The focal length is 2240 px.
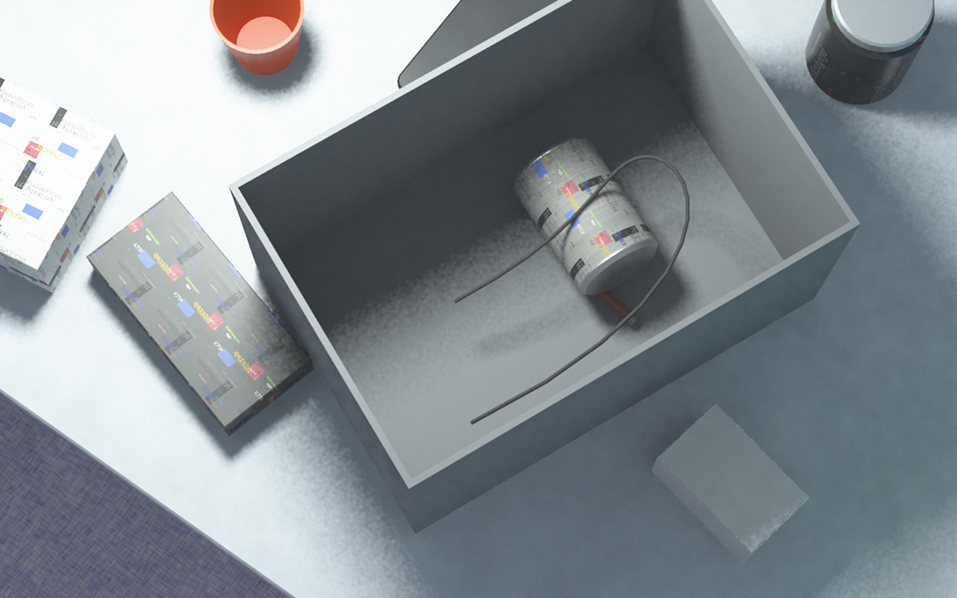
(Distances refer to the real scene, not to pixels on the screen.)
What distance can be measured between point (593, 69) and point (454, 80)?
20.8 cm

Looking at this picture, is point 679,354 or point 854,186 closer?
point 679,354

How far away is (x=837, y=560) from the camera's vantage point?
1.79 m

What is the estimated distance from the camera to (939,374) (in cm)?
182.5

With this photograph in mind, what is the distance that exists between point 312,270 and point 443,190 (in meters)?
0.13

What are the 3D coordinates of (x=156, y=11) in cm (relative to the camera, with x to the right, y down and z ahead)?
(-27.3, -24.4, 189.8)

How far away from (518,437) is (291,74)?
1.386ft

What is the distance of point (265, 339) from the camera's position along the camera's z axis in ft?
5.87

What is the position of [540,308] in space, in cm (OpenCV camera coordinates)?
(5.1, 0.8, 183.4)

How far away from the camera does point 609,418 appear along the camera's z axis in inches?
71.23

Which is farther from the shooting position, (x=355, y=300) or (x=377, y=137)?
(x=355, y=300)

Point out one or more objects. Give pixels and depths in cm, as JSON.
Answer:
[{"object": "box", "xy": [200, 313], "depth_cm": 179.5}, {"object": "cup", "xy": [259, 31], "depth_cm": 189.0}]

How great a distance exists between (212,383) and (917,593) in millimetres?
584

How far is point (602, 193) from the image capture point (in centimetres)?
178.0

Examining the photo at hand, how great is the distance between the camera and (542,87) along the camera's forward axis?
1.83m

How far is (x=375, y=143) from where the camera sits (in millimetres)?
1718

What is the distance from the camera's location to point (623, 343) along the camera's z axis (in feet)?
5.99
